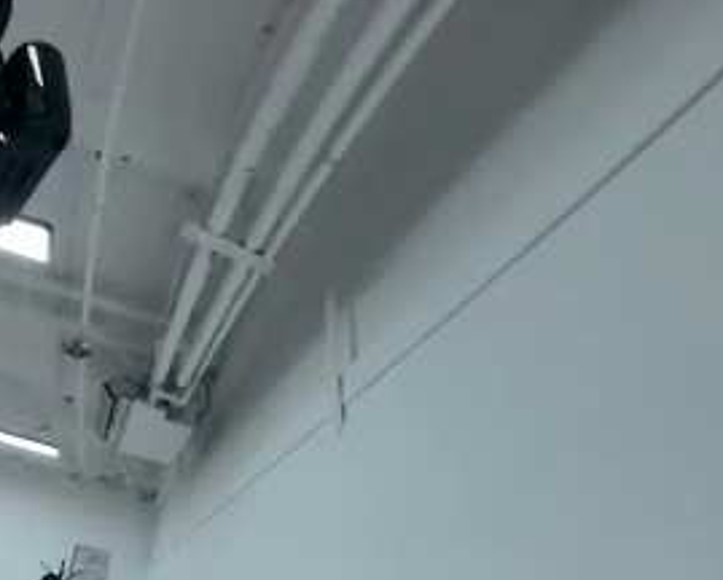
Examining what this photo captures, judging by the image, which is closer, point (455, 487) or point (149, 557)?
point (455, 487)

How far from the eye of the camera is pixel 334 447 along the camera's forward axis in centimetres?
130.3

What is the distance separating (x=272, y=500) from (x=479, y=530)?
3.652 feet

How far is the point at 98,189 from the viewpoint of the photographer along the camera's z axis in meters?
1.596

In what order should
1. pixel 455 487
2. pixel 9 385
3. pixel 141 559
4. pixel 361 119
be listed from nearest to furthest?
1. pixel 455 487
2. pixel 361 119
3. pixel 9 385
4. pixel 141 559

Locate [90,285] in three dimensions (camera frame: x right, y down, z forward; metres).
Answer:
(-1.446, -0.091, 1.946)

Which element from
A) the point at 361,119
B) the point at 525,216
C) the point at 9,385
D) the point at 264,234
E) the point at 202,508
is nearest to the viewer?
the point at 525,216

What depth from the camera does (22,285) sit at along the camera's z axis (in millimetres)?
2473

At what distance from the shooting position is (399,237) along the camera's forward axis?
1578 mm

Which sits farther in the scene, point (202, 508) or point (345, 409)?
point (202, 508)

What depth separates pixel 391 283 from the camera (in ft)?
4.863

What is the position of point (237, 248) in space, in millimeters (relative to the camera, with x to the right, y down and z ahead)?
(-480, -177, 1592)

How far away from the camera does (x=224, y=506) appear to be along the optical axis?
2038mm

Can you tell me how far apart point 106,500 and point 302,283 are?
3947mm

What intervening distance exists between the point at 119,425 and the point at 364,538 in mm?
2622

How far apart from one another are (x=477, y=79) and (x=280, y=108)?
30.61 inches

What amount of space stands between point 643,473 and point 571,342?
0.946 feet

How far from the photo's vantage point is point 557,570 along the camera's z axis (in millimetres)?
534

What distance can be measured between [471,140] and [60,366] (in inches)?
139.86

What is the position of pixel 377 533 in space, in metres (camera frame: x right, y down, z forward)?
(0.058, 0.618, 0.926)

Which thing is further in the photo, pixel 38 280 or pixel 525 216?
pixel 38 280

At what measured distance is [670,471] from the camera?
19.23 inches

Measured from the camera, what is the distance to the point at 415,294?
1.313 metres
